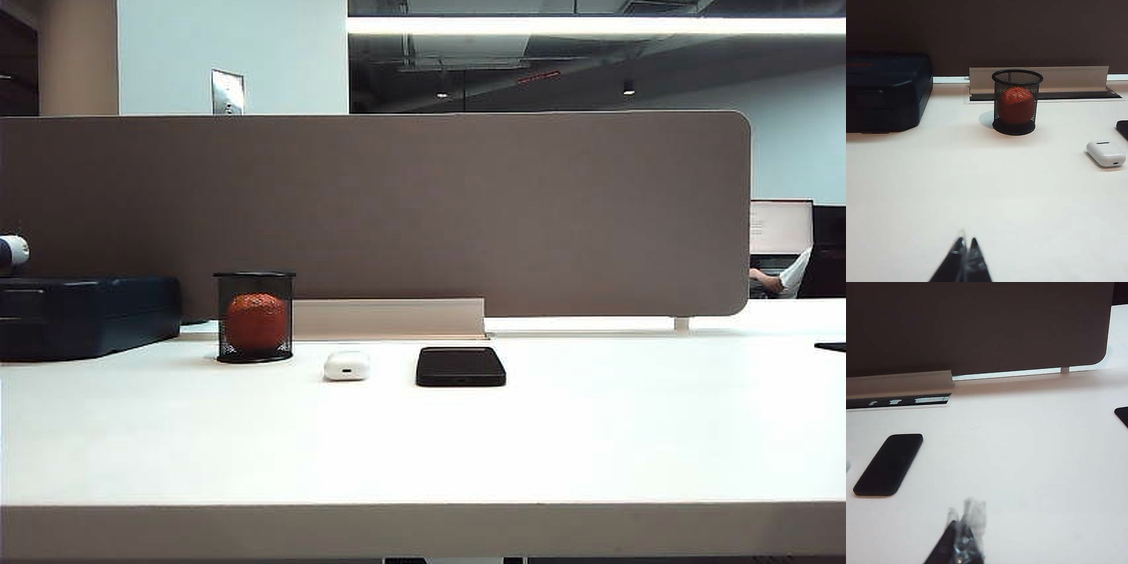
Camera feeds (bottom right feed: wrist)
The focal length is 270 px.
- pixel (1036,313)–the phone at (888,464) distance: 49.2 centimetres
- sensor-to-pixel (940,523) distance: 39.6 centimetres
- camera-nearest of the phone at (888,464) and pixel (1016,326): the phone at (888,464)
- dist pixel (1052,380) to pixel (940,523): 50.2 centimetres
- depth at pixel (1036,313): 66.4 centimetres
- measured depth of pixel (1070,456): 47.7 centimetres
- camera range to pixel (1052,380): 74.0 centimetres
